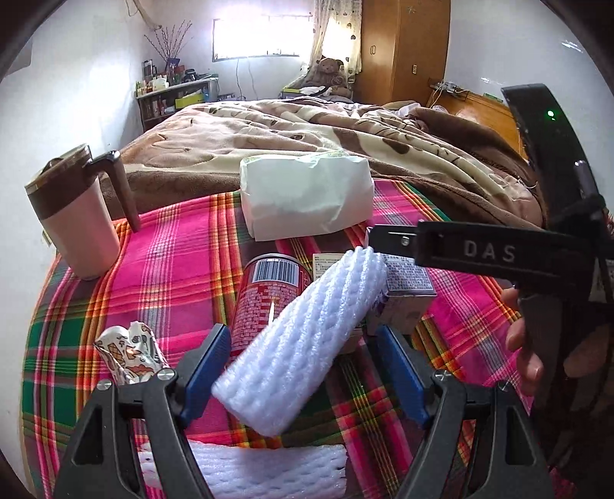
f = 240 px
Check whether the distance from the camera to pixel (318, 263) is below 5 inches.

No.

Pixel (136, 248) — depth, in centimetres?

About 21.9 centimetres.

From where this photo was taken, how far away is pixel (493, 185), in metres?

Around 0.554 metres.

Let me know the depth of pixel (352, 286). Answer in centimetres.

Looks like 11.1 centimetres.

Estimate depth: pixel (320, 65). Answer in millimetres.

About 1694 millimetres from the camera.

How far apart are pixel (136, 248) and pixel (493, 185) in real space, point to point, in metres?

Straight line: 0.906 metres.

